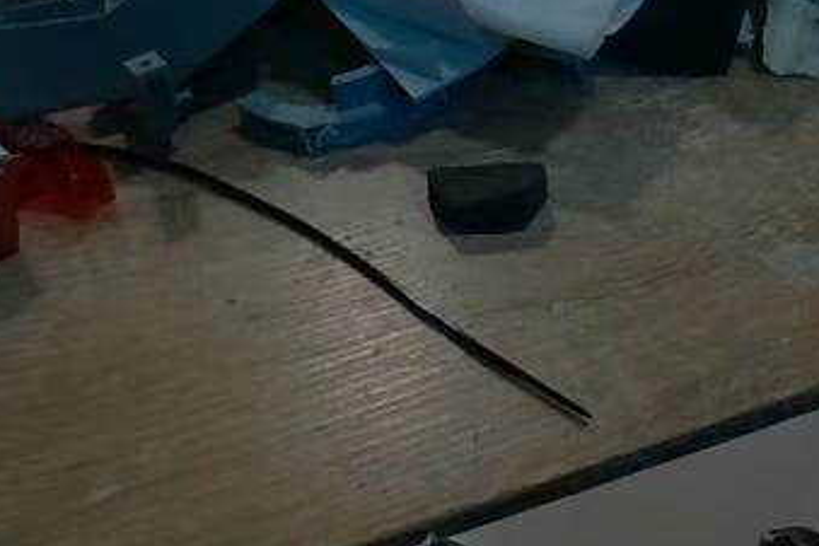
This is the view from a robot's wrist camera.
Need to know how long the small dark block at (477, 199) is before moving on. 3.3 cm.
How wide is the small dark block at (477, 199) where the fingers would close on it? 2.0 cm.
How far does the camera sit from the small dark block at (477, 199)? 27.5 cm.
